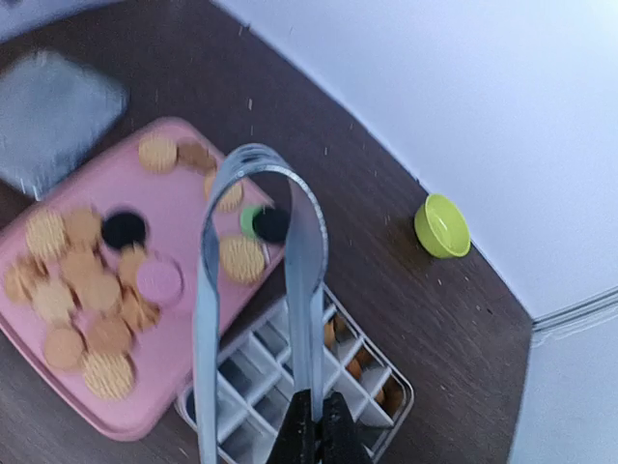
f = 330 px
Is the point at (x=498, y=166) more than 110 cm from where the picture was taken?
No.
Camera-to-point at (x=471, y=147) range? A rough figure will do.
Looking through the camera, the point at (x=471, y=147) is about 54 cm away.
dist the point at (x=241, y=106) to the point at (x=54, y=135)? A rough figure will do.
distance from the point at (x=241, y=106) to the point at (x=54, y=135) is roughly 27 cm
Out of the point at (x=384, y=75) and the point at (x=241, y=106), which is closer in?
From the camera's viewpoint, the closer of the point at (x=384, y=75) and the point at (x=241, y=106) is the point at (x=241, y=106).
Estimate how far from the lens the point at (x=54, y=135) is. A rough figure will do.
The point at (x=54, y=135) lies at roughly 29 cm from the camera.
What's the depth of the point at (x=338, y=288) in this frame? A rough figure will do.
In camera coordinates, the point at (x=338, y=288) has a depth of 40 cm.
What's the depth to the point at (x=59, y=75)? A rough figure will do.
From the viewpoint of this photo, the point at (x=59, y=75) is 31 cm away.
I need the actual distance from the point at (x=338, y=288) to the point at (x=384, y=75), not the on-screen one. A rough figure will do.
The direct distance between the point at (x=338, y=288) and the point at (x=384, y=75) works out to 39 cm.
